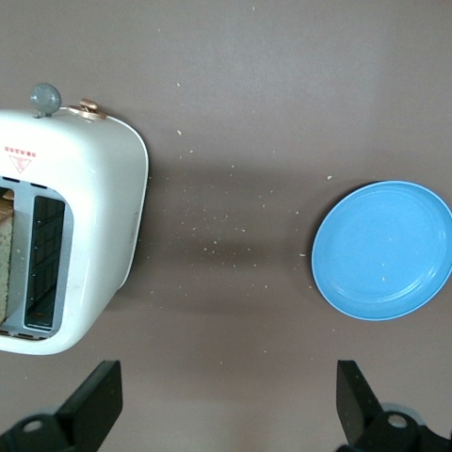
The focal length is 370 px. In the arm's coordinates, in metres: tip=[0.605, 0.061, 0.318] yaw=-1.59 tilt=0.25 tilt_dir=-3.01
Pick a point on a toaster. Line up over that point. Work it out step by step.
Toaster: pixel (72, 162)
Spot straight below the gripper: (235, 196)
Offset right in the picture ~ -0.128 m
Offset up in the picture ~ 0.072 m
Picture right, in the arm's axes = (cos(yaw), sin(yaw)) = (cos(-1.59), sin(-1.59)) = (-0.019, -1.000)
Picture up, in the arm's axes = (-sin(yaw), cos(yaw)) = (1.000, -0.019)
Move = offset right * picture right + offset up * picture up = -0.128 * (-0.019, -1.000) + 0.072 * (1.000, -0.019) = (0.074, 0.127) m
New position = tip + move = (0.605, 0.061) + (0.074, 0.127) = (0.679, 0.188) m
Length of the move = sqrt(0.074**2 + 0.127**2) = 0.147 m
Lined up before moving (within 0.02 m)? 0.147 >= 0.02, so no
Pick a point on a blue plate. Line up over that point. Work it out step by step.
Blue plate: pixel (385, 254)
Spot straight below the gripper: (235, 196)
Offset right in the picture ~ 0.205 m
Offset up in the picture ~ -0.087 m
Picture right, in the arm's axes = (cos(yaw), sin(yaw)) = (cos(-1.59), sin(-1.59)) = (-0.019, -1.000)
Picture up, in the arm's axes = (-sin(yaw), cos(yaw)) = (1.000, -0.019)
Move = offset right * picture right + offset up * picture up = 0.205 * (-0.019, -1.000) + (-0.087) * (1.000, -0.019) = (-0.091, -0.203) m
New position = tip + move = (0.605, 0.061) + (-0.091, -0.203) = (0.514, -0.142) m
Length of the move = sqrt((-0.091)**2 + (-0.203)**2) = 0.222 m
Lined up before moving (within 0.02 m)? 0.222 >= 0.02, so no
